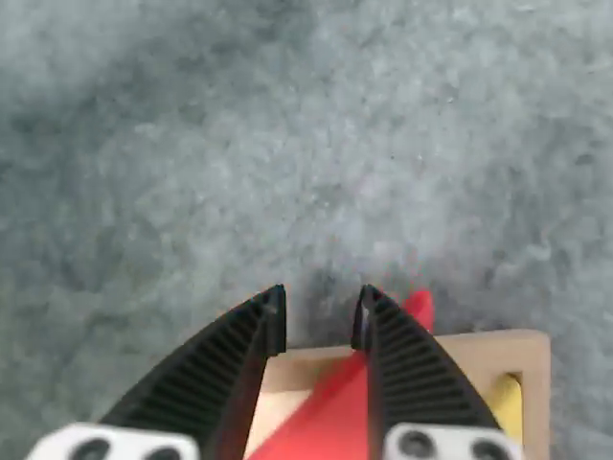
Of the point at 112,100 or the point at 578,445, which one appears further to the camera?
the point at 578,445

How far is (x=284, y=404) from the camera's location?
0.13 metres

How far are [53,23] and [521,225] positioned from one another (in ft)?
0.51

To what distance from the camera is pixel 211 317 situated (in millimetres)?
136

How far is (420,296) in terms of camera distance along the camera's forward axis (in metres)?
0.14

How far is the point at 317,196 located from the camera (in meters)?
0.14

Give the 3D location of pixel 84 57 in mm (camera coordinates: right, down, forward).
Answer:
(-67, -50, 127)

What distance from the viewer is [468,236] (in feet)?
0.46

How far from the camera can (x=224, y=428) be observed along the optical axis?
0.268ft

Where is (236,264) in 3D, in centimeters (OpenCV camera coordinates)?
(-2.5, 1.1, 13.5)

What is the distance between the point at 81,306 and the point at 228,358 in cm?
6.3

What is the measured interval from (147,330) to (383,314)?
74mm

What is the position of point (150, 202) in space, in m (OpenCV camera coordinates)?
(-0.050, -0.008, 0.131)

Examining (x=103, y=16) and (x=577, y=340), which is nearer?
(x=103, y=16)

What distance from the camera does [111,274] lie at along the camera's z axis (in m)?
0.13

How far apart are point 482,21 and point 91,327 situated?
6.07 inches

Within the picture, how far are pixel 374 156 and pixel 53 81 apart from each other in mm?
98

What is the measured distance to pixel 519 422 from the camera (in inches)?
5.41

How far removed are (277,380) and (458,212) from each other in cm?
7.8

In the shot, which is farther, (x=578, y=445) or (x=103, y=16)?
(x=578, y=445)

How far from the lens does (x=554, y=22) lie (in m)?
0.14
